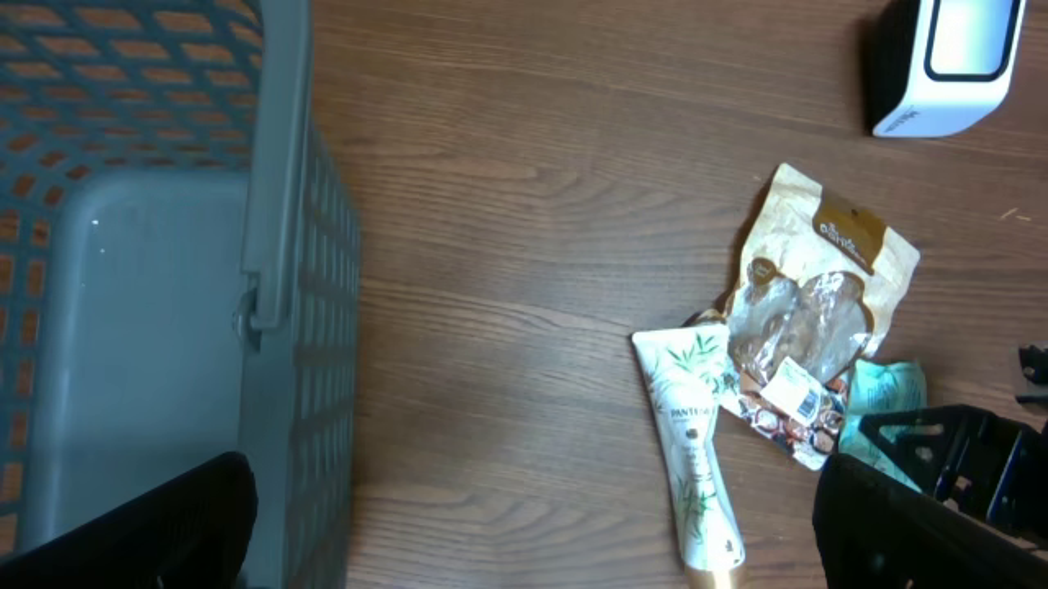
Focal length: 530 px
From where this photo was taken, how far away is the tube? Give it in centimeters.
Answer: 43.8
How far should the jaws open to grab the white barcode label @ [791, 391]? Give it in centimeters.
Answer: 4.6
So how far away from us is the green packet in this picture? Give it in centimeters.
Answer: 44.6
